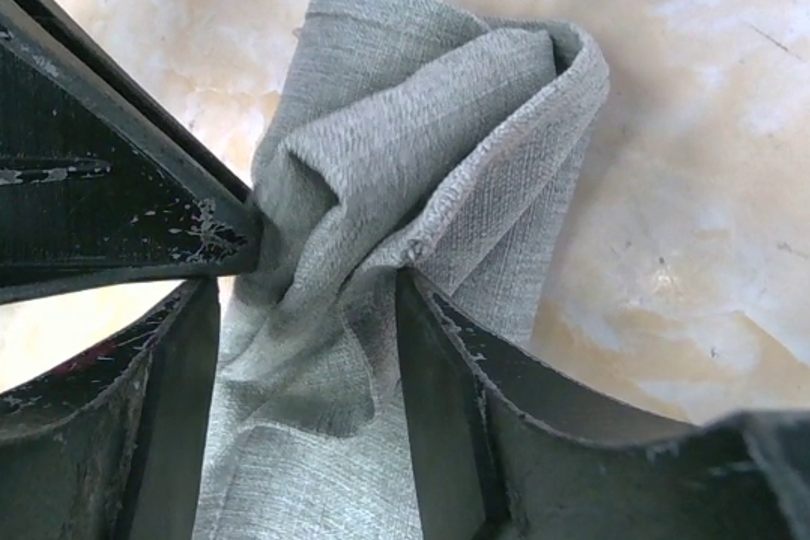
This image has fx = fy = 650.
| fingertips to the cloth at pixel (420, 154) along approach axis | 0.014 metres |
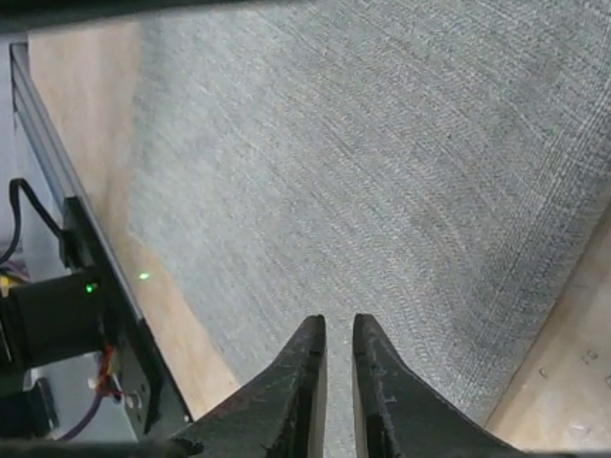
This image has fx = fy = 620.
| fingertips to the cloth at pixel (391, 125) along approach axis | 0.060 metres |
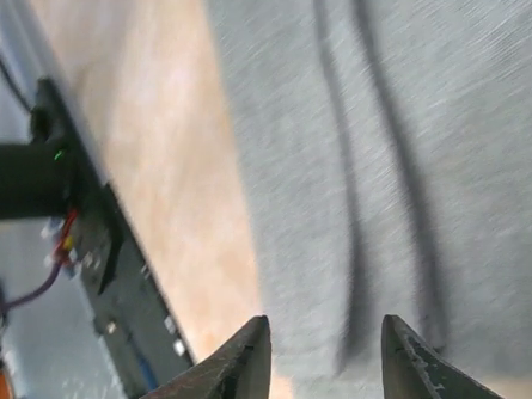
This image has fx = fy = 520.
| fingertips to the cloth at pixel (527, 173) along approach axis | 0.028 metres |
